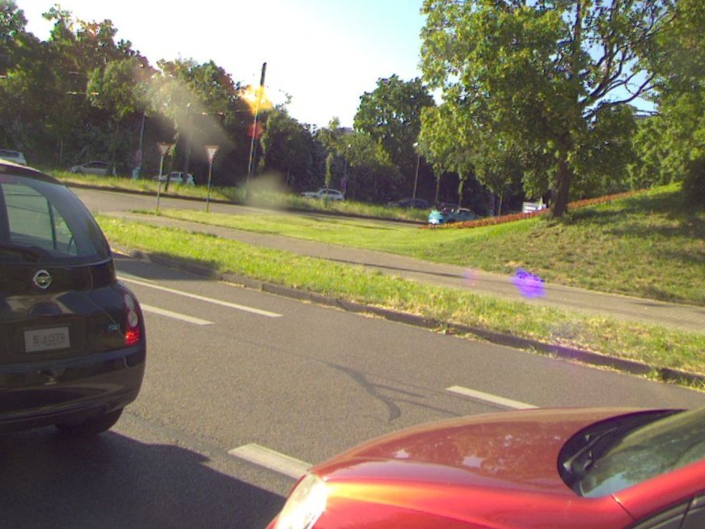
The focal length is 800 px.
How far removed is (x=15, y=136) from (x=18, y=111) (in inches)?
114

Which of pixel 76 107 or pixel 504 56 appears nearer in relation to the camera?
pixel 504 56

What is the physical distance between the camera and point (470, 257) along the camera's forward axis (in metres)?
22.8

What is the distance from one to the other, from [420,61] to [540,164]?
2000 centimetres

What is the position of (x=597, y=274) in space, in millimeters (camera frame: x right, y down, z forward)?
(5752, 211, 18761)

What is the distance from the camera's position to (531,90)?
20.7m

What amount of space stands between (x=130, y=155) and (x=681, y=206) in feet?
202

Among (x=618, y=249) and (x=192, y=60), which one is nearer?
(x=618, y=249)

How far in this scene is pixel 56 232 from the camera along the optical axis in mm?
4160

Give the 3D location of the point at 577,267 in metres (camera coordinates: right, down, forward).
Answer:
(5.58, 0.05, 19.77)

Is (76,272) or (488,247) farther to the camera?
(488,247)

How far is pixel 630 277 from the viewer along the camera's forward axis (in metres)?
18.3

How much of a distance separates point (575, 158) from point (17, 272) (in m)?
18.4

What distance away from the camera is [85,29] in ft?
250

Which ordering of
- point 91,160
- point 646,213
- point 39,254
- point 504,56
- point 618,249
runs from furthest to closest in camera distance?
point 91,160
point 646,213
point 618,249
point 504,56
point 39,254

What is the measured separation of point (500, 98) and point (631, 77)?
222 inches

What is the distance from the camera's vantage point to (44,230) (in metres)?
4.07

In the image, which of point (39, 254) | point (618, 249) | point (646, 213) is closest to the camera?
point (39, 254)

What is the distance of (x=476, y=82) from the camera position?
21.5m

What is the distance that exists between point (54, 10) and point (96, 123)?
10.8m

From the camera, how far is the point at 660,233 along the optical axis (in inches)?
813

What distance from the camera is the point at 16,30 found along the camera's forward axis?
72.0 m

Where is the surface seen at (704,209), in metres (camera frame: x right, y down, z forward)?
(9.66, -1.47, 21.77)
